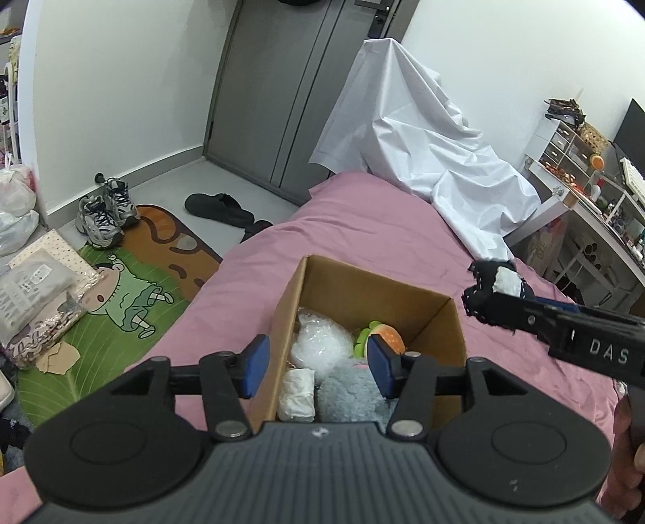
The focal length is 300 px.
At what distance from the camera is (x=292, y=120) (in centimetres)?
120.7

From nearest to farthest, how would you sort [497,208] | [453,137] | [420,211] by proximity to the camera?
[420,211] < [497,208] < [453,137]

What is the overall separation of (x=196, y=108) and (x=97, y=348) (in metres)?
1.170

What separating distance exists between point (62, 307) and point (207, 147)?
1157 mm

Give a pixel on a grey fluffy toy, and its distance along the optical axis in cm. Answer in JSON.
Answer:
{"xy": [351, 397], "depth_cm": 20.7}

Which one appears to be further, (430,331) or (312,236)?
(312,236)

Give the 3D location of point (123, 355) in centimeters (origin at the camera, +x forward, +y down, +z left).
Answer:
(62.8, 22.1, 50.0)

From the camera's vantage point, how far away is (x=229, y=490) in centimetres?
4.1

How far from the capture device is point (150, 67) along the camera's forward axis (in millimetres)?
840

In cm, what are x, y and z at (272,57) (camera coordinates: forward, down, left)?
(107.3, -93.7, 20.6)

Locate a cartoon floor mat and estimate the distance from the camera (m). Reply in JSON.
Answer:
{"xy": [125, 298], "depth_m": 0.743}

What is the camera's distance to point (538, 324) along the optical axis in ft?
0.432

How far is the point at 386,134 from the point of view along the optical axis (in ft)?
2.107

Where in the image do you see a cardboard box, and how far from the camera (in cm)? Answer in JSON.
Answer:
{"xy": [419, 296], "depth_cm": 28.0}

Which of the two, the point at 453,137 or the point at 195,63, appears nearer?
the point at 453,137

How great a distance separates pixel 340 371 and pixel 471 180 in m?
0.695

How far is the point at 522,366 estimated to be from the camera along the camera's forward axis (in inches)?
14.34

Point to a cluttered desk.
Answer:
(597,202)

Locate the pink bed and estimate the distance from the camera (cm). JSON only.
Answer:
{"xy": [355, 226], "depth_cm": 49.1}

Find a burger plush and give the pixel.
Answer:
(387, 337)

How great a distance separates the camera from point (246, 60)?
1.121 meters

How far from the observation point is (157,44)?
0.779 metres

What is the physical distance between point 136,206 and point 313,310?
42.31 inches
